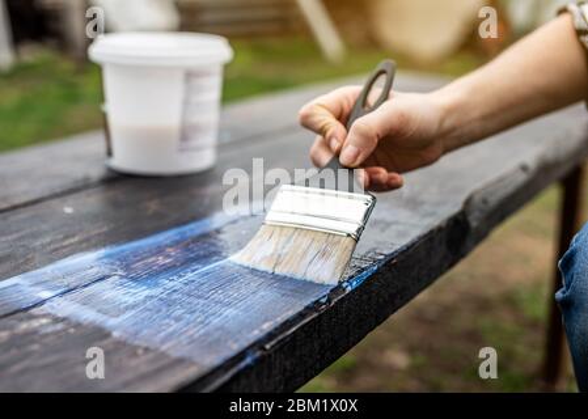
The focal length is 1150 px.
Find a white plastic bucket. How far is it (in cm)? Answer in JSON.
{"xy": [161, 100], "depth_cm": 123.9}
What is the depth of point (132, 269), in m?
0.960
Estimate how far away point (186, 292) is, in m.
0.916
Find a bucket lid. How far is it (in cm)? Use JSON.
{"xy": [160, 49], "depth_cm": 122.8}
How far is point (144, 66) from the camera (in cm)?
122.3
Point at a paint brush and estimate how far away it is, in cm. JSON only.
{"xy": [318, 212], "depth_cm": 97.5}
